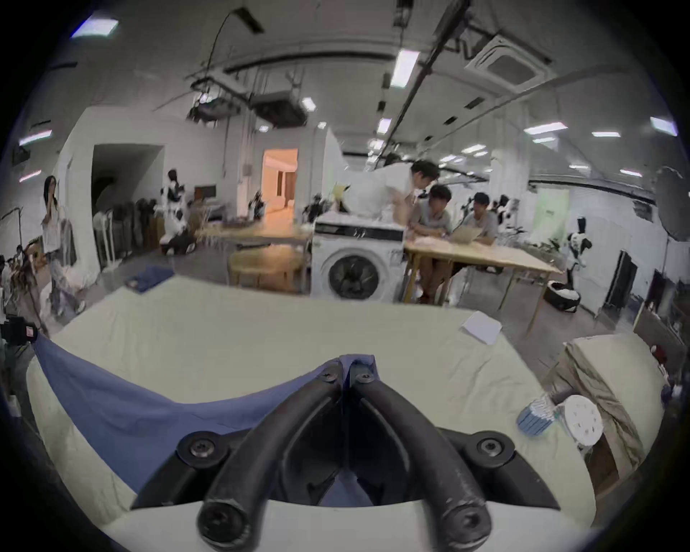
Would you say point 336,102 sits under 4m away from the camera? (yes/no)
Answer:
No
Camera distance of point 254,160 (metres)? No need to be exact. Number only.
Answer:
5.2
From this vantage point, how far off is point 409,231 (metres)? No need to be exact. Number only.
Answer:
1.8
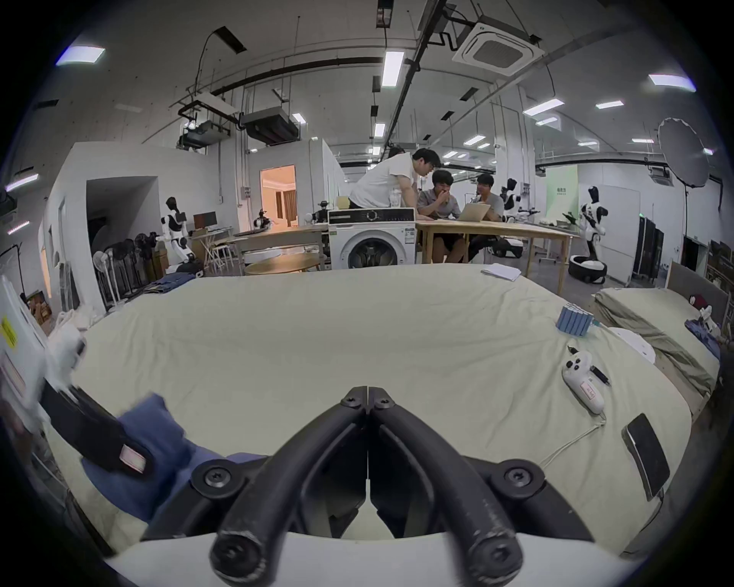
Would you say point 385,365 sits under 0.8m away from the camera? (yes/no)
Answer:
Yes
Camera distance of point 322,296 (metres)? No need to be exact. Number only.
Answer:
0.7
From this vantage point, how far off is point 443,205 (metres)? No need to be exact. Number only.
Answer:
2.0
